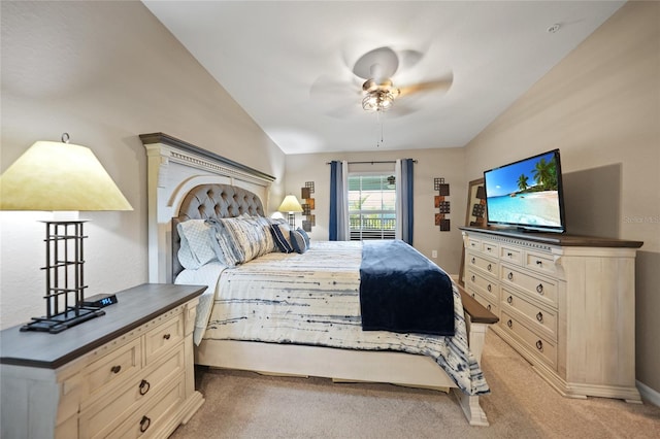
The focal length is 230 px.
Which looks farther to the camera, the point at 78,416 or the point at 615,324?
the point at 615,324

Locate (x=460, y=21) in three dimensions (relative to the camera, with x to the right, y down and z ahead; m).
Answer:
(0.91, -1.38, 1.61)

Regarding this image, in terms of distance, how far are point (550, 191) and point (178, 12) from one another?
307cm

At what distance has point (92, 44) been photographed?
126cm

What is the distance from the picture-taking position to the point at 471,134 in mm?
3709

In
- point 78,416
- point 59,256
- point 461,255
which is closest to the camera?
point 78,416

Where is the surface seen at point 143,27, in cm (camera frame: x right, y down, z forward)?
(-125, -129, 155)

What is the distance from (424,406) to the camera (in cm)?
142

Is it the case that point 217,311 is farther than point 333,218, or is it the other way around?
point 333,218

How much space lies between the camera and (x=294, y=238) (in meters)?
2.49

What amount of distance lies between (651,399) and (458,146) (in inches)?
149

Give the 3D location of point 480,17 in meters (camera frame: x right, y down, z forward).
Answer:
(1.02, -1.38, 1.57)

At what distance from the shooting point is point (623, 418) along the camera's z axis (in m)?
1.33

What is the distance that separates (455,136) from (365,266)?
10.5 ft

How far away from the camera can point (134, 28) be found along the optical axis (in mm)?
1492

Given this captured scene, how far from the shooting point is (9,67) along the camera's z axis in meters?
0.96

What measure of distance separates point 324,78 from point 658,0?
2172mm

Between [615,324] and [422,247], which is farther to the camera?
[422,247]

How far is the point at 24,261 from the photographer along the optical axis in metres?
1.00

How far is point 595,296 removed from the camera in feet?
5.01

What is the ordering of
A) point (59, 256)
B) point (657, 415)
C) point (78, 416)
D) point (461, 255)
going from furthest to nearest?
point (461, 255), point (657, 415), point (59, 256), point (78, 416)

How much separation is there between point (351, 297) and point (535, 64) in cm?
261

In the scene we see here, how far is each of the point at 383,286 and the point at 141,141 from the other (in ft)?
6.11
